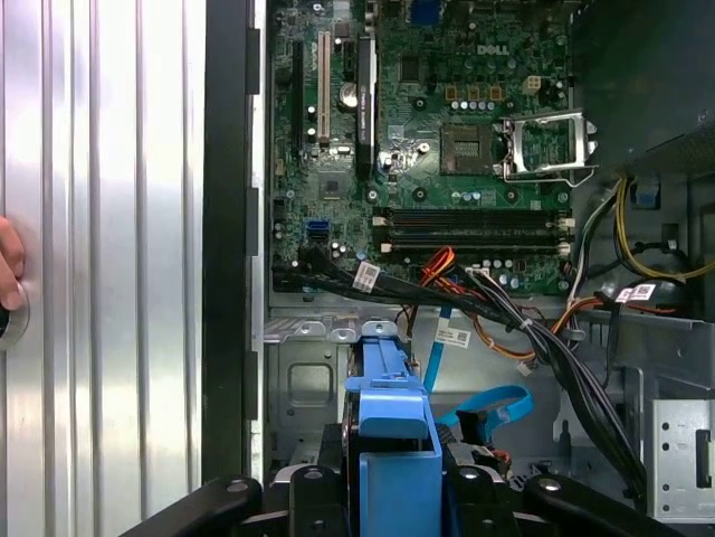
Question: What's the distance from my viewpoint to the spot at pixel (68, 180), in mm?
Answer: 374 mm

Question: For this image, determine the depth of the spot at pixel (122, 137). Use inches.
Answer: 14.8 in

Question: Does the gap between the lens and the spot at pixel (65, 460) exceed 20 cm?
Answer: yep

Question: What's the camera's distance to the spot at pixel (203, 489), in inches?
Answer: 4.1 in

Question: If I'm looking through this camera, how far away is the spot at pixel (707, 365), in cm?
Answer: 22.6 cm

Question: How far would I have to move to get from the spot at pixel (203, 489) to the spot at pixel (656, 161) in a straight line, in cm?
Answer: 34.5 cm

